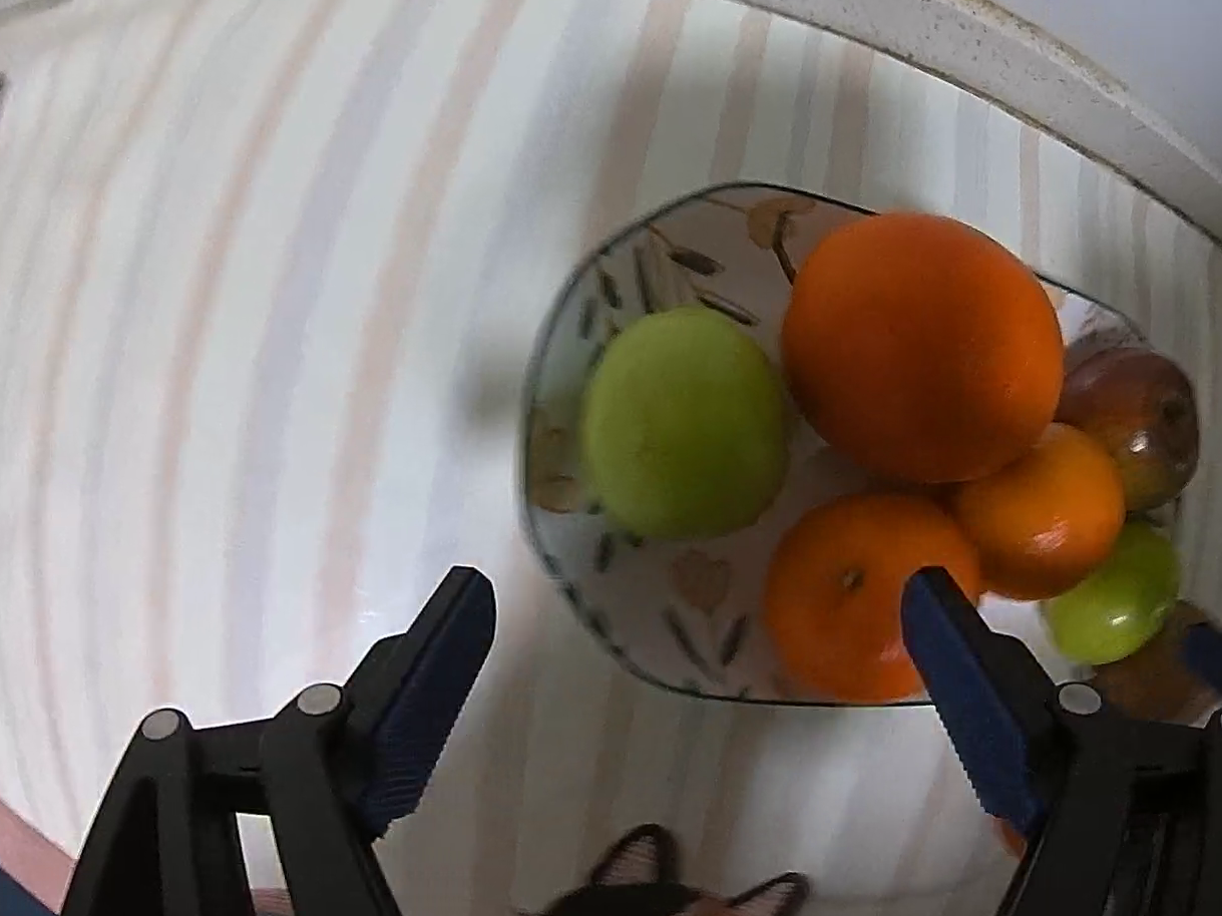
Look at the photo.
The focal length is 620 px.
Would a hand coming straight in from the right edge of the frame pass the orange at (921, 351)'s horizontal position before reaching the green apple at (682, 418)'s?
Yes.
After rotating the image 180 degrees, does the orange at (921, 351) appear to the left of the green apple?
Yes.
